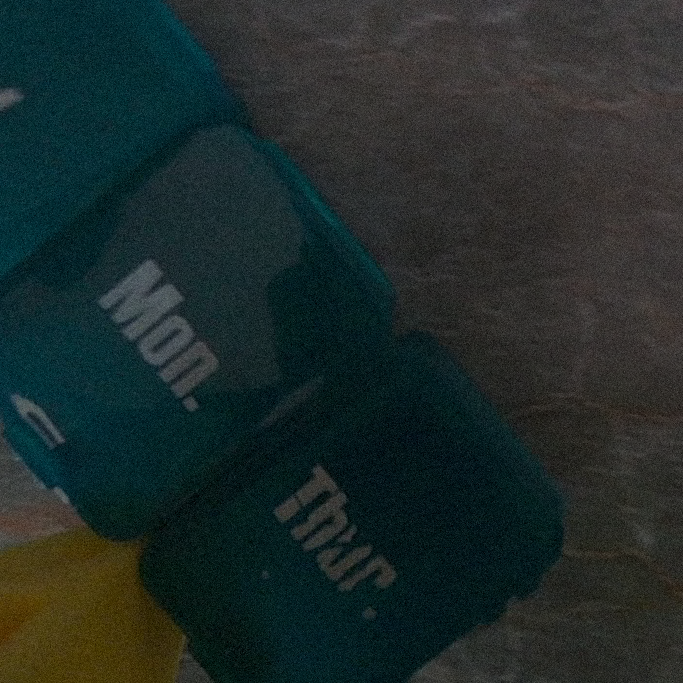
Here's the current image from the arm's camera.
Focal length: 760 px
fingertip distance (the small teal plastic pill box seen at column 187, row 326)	4.3 centimeters.
